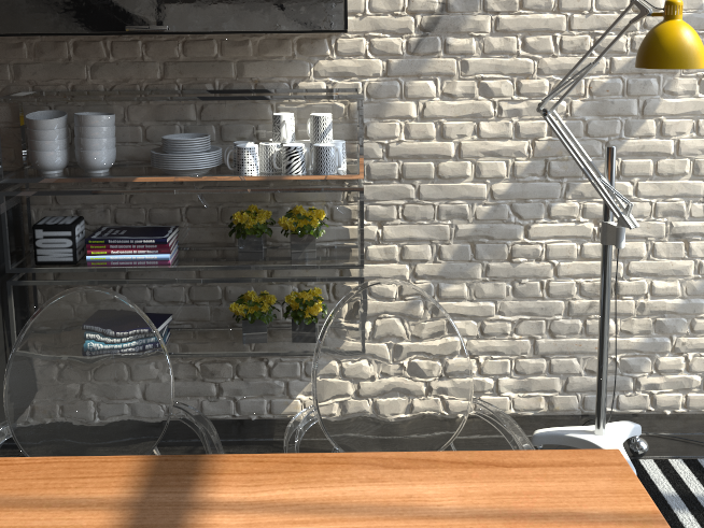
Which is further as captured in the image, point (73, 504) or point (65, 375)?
point (65, 375)

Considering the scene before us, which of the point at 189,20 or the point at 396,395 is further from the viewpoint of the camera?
the point at 189,20

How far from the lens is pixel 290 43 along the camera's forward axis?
342 centimetres

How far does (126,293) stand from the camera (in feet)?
11.9

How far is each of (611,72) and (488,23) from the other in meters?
0.49

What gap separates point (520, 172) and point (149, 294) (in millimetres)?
1479

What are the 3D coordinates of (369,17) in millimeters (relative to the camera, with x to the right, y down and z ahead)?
(65, -895, 3407)

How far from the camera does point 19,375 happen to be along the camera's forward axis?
7.04ft

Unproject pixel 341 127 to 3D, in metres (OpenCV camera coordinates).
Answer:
(-0.04, -0.50, 3.48)

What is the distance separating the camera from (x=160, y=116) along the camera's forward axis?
3.46 metres

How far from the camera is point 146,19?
3.02m

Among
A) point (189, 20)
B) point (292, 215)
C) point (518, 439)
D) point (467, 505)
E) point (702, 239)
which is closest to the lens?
point (467, 505)

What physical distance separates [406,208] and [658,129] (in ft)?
3.22

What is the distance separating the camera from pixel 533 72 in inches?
137

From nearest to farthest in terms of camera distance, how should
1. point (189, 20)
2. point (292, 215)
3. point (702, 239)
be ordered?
point (189, 20) < point (292, 215) < point (702, 239)

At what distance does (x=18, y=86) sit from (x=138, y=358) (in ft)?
5.47

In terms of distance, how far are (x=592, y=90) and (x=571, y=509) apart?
2.16 metres

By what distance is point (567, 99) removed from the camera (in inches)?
138

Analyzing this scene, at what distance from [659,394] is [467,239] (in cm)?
100

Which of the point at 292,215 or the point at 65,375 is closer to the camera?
the point at 65,375

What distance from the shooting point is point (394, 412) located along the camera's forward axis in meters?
2.24

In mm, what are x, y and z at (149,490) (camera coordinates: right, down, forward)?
(-366, 408, 1745)

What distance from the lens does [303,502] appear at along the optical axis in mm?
1701
